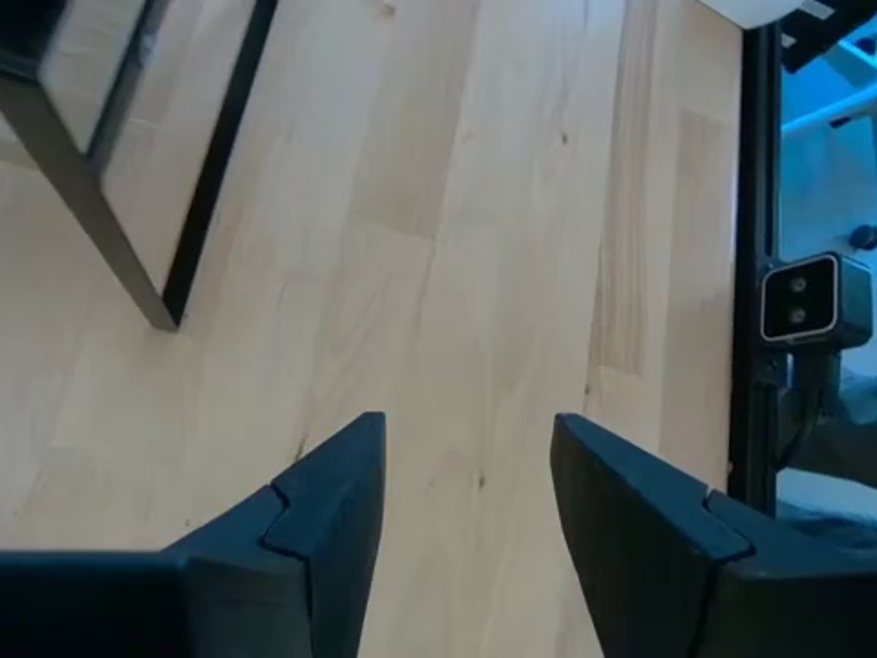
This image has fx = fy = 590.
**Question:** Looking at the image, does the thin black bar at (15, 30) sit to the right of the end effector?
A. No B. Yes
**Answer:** A. No

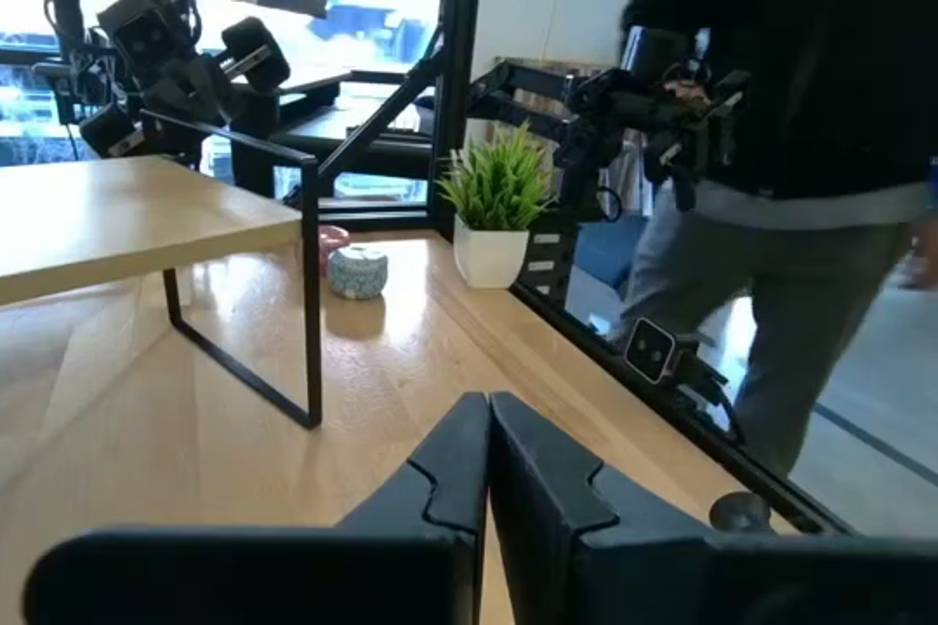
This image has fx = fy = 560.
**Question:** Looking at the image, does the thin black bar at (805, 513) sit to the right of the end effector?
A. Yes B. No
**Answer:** A. Yes

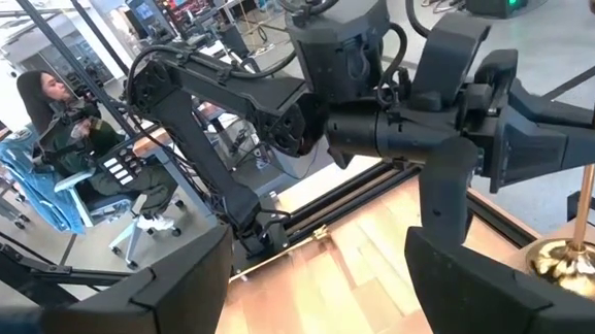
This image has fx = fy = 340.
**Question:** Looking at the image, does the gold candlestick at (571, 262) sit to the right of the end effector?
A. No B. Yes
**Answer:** B. Yes

